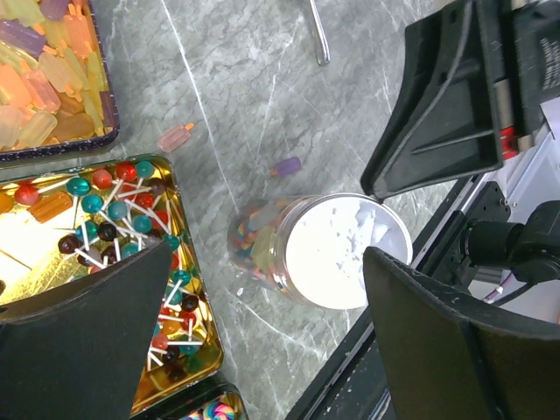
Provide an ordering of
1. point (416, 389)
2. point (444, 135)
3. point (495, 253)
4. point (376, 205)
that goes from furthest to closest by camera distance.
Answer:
point (495, 253), point (376, 205), point (444, 135), point (416, 389)

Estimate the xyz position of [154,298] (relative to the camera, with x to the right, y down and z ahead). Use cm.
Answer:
(-4.8, 3.3, 13.0)

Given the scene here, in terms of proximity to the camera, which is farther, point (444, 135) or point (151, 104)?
point (151, 104)

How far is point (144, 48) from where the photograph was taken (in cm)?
28.4

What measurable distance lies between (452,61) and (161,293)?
0.196 metres

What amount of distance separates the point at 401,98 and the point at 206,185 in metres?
0.176

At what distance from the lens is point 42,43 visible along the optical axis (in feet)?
0.784

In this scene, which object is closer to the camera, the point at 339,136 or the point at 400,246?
the point at 400,246

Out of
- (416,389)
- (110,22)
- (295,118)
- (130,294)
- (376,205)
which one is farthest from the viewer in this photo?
(295,118)

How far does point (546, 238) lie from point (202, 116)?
0.379m

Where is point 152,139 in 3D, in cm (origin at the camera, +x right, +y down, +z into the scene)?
(-10.6, -6.1, 28.7)

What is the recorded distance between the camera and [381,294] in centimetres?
12.1

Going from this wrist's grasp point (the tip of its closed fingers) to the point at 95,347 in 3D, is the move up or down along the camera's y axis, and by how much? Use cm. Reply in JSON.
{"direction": "down", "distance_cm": 1.8}

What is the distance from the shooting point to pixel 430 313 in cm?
8.3

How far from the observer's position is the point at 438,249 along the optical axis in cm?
45.9

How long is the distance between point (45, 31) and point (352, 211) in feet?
0.821

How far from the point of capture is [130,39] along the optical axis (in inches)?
10.97

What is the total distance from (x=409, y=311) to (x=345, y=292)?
14.4cm

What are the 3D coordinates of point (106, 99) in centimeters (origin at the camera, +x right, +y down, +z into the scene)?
(-13.0, -8.5, 25.6)

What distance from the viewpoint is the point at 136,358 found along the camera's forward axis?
0.381 feet

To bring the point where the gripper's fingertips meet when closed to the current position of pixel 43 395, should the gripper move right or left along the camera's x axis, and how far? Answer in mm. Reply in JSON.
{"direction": "left", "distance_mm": 44}

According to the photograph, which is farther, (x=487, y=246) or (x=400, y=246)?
(x=487, y=246)

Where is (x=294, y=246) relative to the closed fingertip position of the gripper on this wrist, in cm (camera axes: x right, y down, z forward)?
(1.6, 0.4, 7.3)

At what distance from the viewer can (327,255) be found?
233mm

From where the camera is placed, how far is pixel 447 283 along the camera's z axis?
0.454 m

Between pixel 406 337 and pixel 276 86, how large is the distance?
296 millimetres

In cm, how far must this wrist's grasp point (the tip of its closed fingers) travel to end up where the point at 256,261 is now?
11.8
